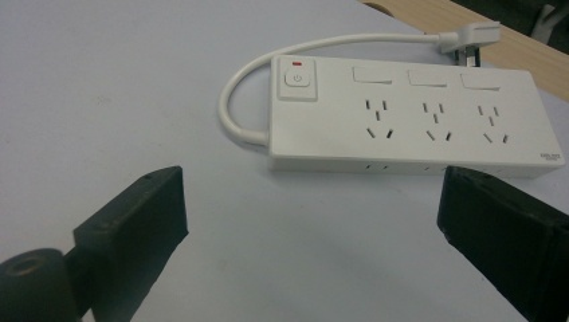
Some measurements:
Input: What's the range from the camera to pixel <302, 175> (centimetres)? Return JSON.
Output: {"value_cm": 21.2}
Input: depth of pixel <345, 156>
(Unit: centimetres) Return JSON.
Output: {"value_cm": 19.4}
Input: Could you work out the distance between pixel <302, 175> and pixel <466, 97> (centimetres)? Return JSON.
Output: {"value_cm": 13.8}
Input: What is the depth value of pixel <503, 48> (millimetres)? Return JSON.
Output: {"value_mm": 307}
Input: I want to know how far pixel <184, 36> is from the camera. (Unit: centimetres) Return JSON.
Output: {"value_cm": 25.1}
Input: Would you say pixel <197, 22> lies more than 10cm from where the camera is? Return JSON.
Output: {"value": true}
